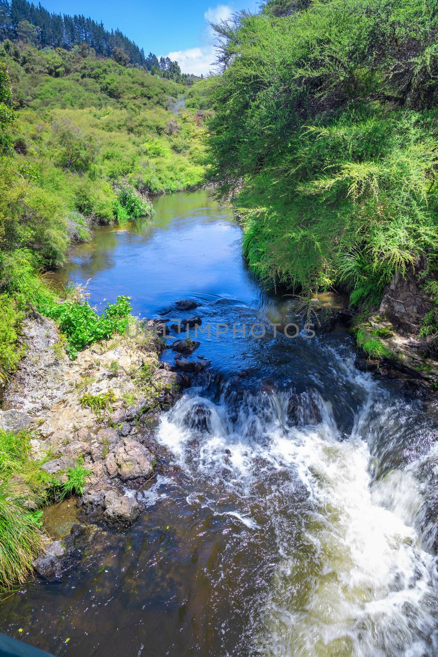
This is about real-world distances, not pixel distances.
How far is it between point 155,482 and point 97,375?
2.99 meters

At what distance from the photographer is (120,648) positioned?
14.8ft

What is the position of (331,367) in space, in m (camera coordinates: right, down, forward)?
(2.93, 1.03, 9.32)

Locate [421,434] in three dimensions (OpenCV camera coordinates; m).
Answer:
(3.92, 2.04, 6.89)

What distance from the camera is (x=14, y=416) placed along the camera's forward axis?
697 cm

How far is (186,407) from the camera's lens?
852 centimetres

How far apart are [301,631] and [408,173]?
8.37m

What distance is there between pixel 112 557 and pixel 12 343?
189 inches

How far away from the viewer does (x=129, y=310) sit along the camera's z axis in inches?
386

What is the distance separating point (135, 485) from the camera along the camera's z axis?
6691mm

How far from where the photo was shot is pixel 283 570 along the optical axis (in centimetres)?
536

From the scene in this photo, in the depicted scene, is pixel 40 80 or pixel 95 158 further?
pixel 40 80

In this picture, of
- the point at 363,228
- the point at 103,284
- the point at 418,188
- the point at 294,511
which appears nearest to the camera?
the point at 294,511

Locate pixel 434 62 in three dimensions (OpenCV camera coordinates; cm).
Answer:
(497, -612, 820)

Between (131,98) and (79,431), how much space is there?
80709mm

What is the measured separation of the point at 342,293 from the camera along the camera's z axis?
1201 cm

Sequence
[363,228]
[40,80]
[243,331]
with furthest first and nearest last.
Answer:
[40,80] > [243,331] > [363,228]

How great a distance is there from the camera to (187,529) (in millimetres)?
5996

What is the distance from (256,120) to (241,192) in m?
2.60

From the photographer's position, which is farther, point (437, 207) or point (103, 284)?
point (103, 284)

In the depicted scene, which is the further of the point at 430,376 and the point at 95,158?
the point at 95,158

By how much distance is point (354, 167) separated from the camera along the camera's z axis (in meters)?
7.62

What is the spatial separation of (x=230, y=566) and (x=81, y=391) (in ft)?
15.7
